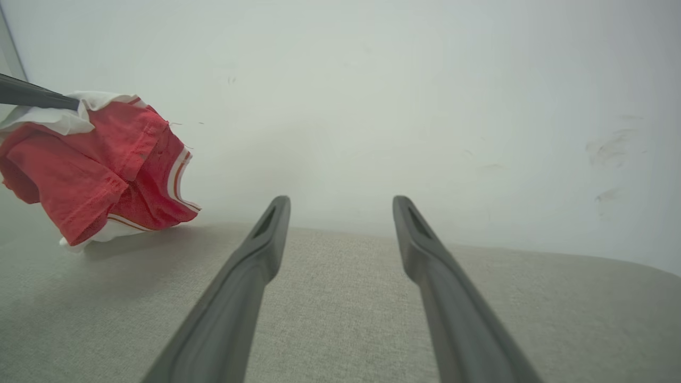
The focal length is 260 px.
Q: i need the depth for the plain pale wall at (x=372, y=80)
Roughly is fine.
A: 19 inches
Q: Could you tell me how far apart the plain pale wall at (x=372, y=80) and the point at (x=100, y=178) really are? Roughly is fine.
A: 17 inches
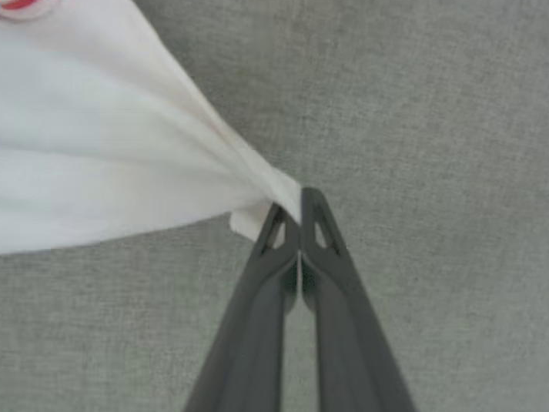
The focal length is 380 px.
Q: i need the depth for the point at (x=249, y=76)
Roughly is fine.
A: 5 inches
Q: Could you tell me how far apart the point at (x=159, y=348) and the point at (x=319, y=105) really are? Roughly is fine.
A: 4 inches
